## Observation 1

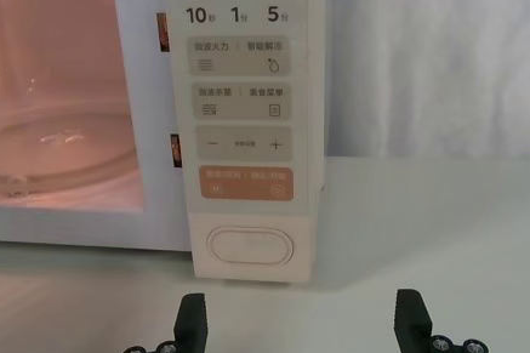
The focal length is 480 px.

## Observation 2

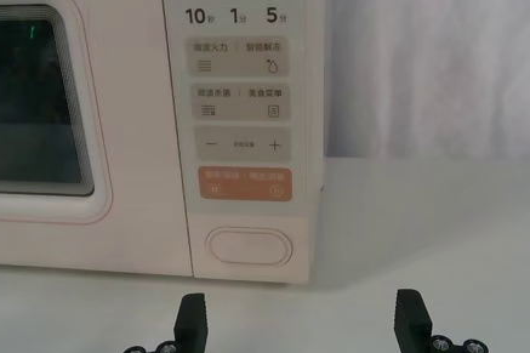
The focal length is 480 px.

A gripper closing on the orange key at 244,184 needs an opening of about 0.8in.
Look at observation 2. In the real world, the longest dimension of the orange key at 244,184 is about 2.3in.
